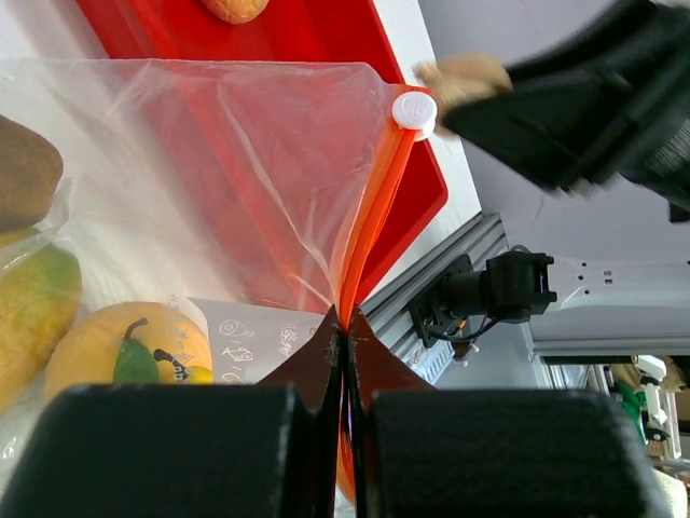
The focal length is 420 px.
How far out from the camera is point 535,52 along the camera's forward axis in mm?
705

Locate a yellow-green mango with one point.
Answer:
[38, 291]

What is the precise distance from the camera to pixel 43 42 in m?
0.273

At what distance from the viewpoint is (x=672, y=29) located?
20.6cm

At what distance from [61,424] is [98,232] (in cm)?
28.4

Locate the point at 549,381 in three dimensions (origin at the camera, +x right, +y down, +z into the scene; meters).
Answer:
(0.446, 0.265, 0.931)

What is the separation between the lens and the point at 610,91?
8.74 inches

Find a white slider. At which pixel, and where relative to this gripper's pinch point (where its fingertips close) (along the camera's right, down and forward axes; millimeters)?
(414, 109), offset (23, -67, -14)

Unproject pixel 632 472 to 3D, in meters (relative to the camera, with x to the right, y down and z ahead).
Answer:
(0.020, 0.015, 0.030)

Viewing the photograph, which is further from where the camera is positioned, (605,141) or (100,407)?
(605,141)

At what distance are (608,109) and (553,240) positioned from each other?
0.636 metres

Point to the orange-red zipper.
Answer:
[372,215]

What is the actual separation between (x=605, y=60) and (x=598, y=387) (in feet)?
4.246

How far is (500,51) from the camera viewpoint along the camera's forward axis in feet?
2.400

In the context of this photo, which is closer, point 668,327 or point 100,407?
point 100,407

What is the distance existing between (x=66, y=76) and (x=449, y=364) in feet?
1.771

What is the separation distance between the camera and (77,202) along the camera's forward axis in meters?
0.271

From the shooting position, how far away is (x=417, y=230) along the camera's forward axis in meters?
0.449

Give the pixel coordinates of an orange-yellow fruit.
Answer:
(118, 340)

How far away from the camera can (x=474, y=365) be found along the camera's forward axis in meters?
0.668

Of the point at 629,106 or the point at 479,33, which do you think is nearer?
the point at 629,106
